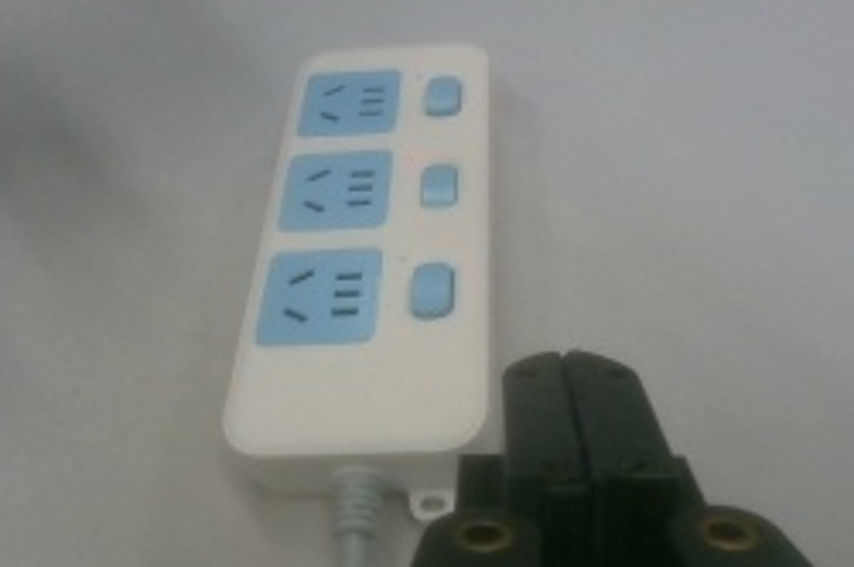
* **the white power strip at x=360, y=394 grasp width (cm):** 7.1
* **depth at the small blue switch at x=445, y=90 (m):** 0.255
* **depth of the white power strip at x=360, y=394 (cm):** 19.7
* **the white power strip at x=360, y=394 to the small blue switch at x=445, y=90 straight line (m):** 0.119
